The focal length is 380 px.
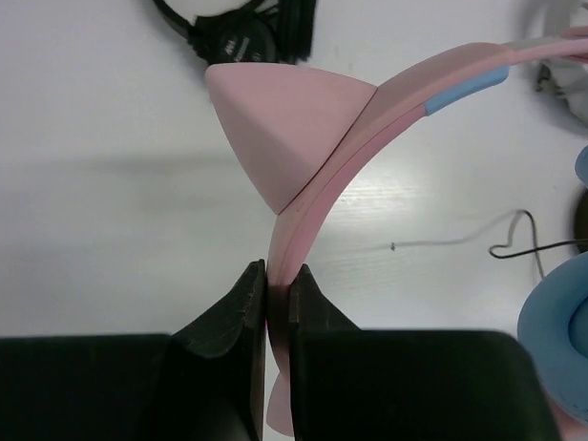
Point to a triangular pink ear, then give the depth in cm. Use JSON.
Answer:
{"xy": [277, 128], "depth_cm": 10.5}

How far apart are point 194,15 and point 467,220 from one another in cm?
36.5

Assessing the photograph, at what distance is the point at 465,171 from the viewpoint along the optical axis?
434 mm

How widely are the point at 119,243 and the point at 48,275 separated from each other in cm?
6.5

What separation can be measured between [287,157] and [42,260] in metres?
0.316

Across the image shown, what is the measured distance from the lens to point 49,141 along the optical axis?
1.068 feet

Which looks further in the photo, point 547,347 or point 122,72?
point 122,72

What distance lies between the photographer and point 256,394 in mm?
106

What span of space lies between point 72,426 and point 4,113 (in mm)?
381

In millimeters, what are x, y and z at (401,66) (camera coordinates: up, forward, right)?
(169, 409, 118)

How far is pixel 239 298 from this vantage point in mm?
106

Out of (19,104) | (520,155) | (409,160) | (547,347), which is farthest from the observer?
(520,155)

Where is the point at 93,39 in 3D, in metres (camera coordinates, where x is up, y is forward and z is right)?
(0.160, 0.331, -0.178)

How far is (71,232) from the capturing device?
1.089 feet

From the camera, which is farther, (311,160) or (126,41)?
(126,41)

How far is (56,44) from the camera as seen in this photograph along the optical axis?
32.5 cm

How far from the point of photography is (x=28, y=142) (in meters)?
0.321

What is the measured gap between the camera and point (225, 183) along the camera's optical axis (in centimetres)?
36.5
